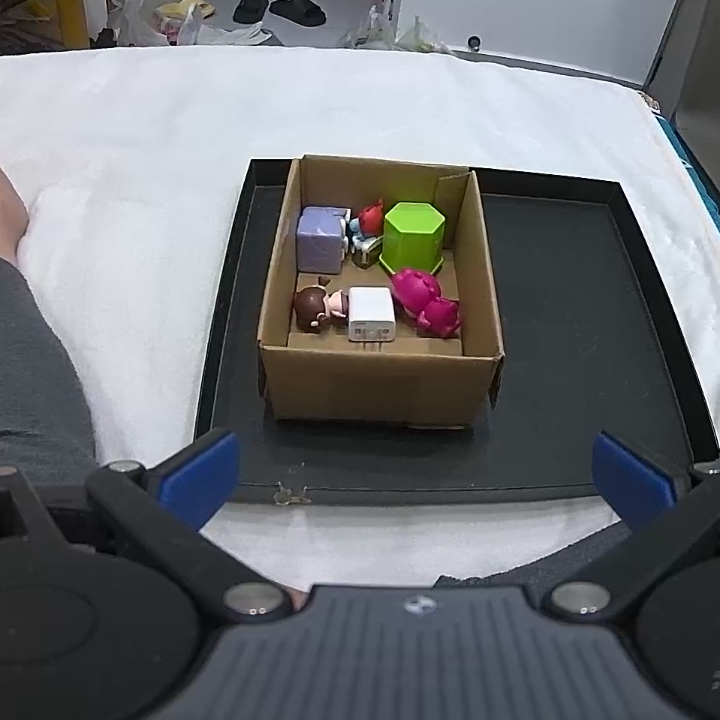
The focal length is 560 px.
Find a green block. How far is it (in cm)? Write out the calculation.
Position in the image: (413, 239)
Edges: (384, 236), (442, 241)
Span in the image = sqrt((442 - 384)^2 + (241 - 236)^2) = 58 px
True span ≈ 4.8 cm
Depth = focal length * true span / span in the image = 560 * 4.8 / 58 = 46.3 cm
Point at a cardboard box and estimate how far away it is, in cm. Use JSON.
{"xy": [421, 381], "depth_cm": 34.7}
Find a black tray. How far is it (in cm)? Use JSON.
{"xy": [592, 337], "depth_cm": 49.0}
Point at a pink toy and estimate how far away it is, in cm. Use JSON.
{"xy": [442, 313], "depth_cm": 43.0}
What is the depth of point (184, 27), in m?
1.327
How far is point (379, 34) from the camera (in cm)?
151.0
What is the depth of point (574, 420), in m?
0.435
